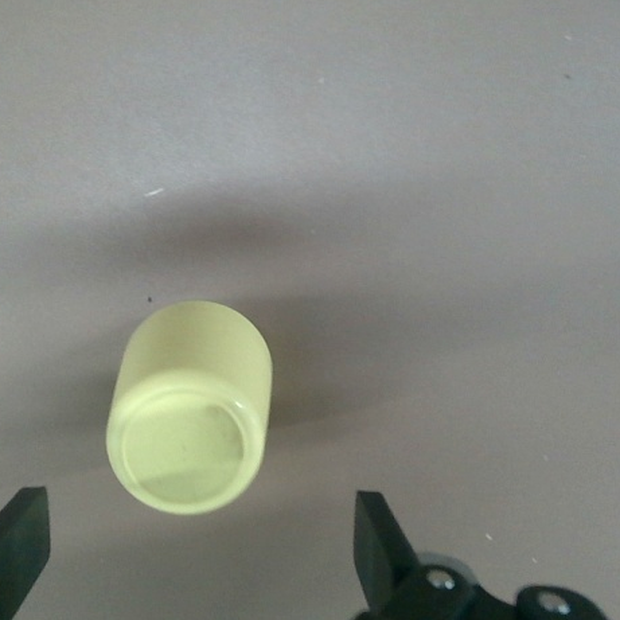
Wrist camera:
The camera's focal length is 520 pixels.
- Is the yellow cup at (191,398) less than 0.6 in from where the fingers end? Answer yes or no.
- No
